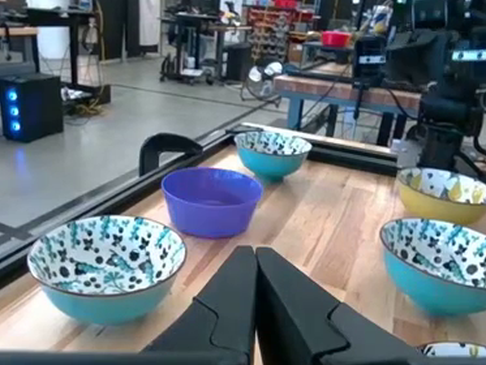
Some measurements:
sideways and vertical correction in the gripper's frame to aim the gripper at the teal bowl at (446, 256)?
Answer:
It's 21.2 cm right and 14.2 cm down.
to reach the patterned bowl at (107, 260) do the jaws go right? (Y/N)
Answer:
N
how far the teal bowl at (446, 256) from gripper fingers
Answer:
About 37.7 cm straight-line.
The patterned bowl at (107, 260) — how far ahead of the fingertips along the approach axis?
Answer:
Still 23.9 cm.
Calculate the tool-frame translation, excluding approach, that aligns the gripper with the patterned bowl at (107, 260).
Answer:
It's 11.3 cm left and 12.6 cm down.
